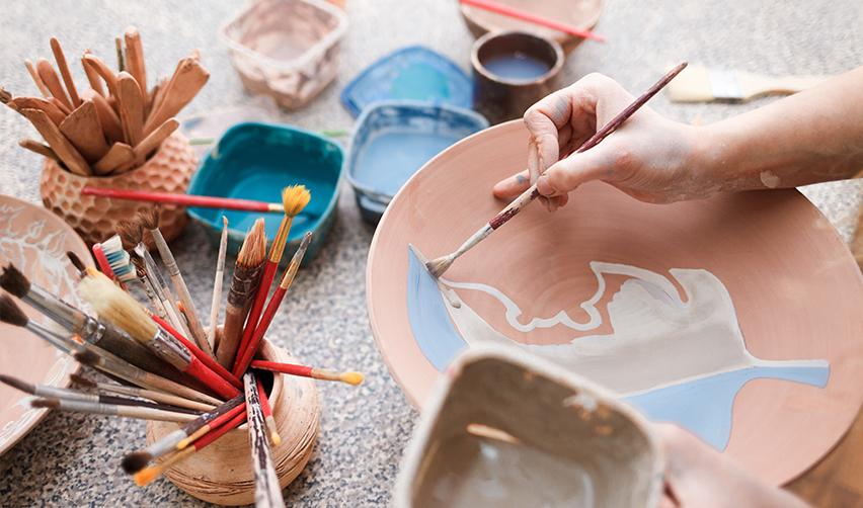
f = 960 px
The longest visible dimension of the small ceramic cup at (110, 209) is 10.5 cm.
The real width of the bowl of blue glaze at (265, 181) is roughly 11.8 cm.
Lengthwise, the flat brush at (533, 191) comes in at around 19.6 cm.
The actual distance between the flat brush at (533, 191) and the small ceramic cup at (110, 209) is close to 29.6 cm.
